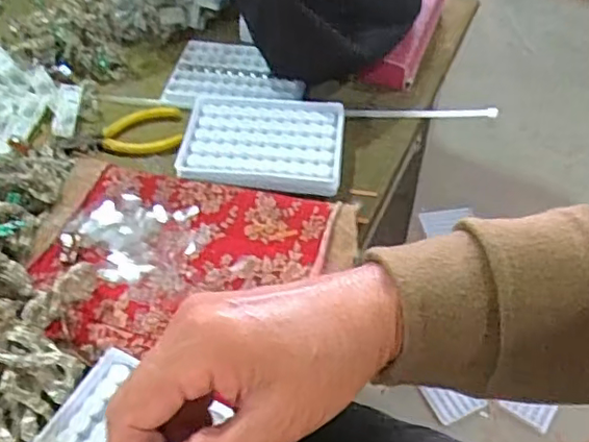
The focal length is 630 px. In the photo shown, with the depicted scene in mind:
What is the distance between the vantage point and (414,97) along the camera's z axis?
0.584 m

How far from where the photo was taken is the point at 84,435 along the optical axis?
1.166ft

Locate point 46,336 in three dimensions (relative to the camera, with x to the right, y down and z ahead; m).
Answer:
(-0.156, 0.072, 0.395)

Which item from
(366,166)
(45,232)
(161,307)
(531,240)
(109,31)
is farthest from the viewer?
(109,31)

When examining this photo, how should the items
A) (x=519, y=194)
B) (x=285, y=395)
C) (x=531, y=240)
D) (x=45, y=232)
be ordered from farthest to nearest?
(x=519, y=194)
(x=45, y=232)
(x=531, y=240)
(x=285, y=395)

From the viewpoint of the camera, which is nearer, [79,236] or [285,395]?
[285,395]

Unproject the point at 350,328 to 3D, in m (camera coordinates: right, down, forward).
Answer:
(0.022, 0.043, 0.252)

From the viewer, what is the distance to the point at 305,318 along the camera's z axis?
0.823 ft

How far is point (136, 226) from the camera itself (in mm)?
462

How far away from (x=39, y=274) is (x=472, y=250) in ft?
0.993

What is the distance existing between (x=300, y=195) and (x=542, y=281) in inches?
9.95

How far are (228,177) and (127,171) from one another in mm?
80

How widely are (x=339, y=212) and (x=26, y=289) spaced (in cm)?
22.1

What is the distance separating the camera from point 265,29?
0.551 meters

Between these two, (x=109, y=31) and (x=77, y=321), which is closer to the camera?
(x=77, y=321)

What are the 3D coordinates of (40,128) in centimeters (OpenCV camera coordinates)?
(-22.6, -8.2, 55.6)

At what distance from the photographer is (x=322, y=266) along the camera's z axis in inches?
17.21

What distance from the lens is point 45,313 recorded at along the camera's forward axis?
1.281 ft

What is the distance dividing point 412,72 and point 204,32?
22.8cm

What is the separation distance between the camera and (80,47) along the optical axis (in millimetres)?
601

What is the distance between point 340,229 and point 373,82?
183mm

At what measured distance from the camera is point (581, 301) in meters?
0.267

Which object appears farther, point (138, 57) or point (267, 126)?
point (138, 57)
